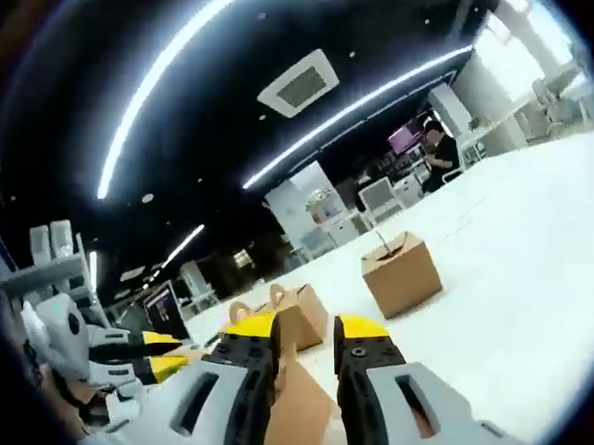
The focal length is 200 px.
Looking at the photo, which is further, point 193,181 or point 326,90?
point 193,181

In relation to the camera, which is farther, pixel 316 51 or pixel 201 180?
pixel 201 180

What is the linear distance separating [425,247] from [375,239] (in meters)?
0.537

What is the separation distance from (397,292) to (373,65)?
333.1cm

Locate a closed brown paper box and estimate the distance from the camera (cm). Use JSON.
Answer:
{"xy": [402, 270], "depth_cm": 23.6}

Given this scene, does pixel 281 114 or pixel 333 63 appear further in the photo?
pixel 281 114

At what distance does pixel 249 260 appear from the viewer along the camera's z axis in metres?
5.271

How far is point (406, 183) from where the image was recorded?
8.714 ft

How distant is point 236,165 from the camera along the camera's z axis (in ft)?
11.510

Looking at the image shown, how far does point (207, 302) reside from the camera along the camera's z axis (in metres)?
5.006

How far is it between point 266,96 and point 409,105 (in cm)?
443.4

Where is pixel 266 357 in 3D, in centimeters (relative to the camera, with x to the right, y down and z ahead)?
(-1.2, 5.1, 6.4)

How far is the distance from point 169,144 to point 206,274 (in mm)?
4064

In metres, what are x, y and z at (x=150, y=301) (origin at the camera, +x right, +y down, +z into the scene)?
(-0.666, 0.357, 0.694)

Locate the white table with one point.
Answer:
(533, 277)

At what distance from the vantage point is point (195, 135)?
219.8cm

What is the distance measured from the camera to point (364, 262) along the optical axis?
0.972 feet

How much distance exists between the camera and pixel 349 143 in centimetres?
485.1

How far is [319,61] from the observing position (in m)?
1.758
